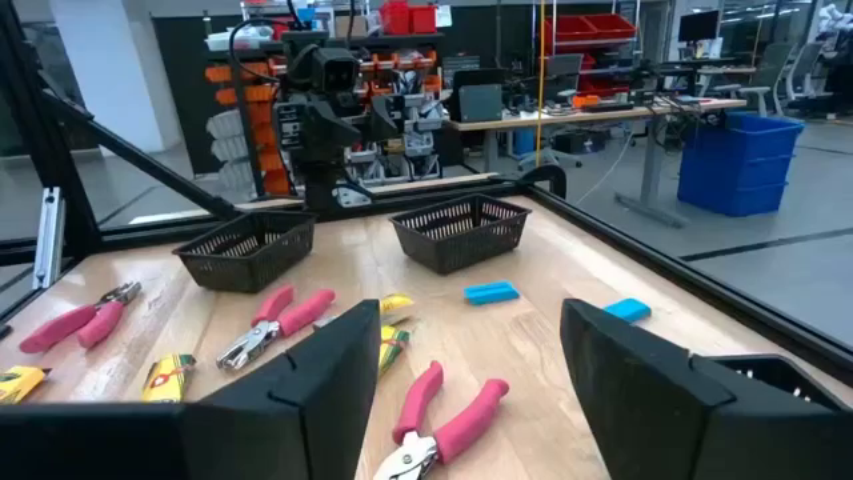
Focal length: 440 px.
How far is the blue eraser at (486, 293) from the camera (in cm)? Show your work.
Actual size ≈ 5.1 cm
Opposite edges: (466, 297), (513, 289)
Size in the image = √((513 - 466)² + (297 - 289)²) = 48 px
Depth = focal length · actual size / size in the image = 440 · 5.1 / 48 = 46.8 cm
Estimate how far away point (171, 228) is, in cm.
69.9
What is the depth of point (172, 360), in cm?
35.6
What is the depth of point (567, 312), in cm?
10.4
